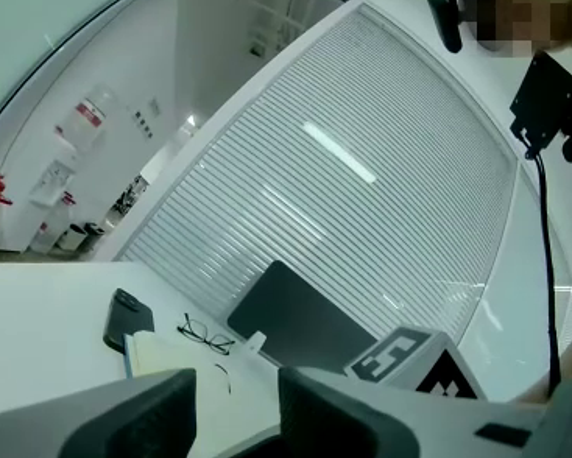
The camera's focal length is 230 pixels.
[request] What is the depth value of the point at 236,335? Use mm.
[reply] 608
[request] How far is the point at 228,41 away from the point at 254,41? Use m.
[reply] 0.491
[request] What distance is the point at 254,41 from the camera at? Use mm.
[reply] 2574
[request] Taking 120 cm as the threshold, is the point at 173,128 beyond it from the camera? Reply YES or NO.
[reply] YES
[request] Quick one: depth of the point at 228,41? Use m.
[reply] 2.241
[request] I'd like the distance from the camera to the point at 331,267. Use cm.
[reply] 75.5
